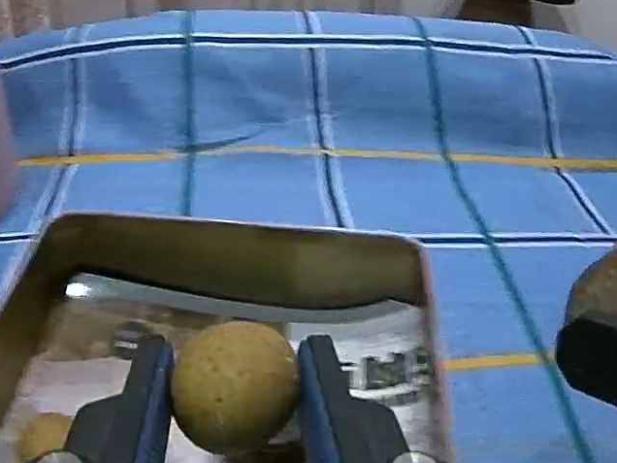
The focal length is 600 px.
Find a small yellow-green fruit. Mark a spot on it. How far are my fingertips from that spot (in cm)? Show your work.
Where the fingertips would meet: pixel (227, 356), depth ≈ 13.1 cm
Small yellow-green fruit: pixel (236, 375), depth ≈ 10.6 cm
Forward = object depth − fingertip depth = 10.6 − 13.1 = -2.5 cm
Right of the fingertips ≈ 0.2 cm
Down from the fingertips ≈ -0.3 cm
Total distance = √(forward² + right² + down²) = √((-2.5)² + 0.2² + (-0.3)²) = 2.5 cm
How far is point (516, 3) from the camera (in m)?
1.886
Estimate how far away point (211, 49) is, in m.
0.371
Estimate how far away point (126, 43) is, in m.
0.379
